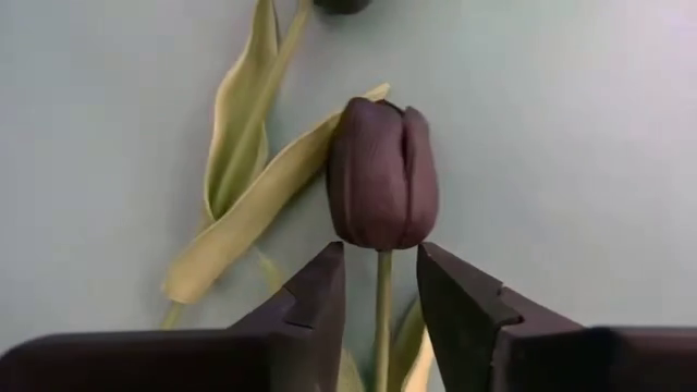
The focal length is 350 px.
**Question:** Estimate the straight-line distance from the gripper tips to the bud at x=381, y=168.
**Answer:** 2.9 centimetres

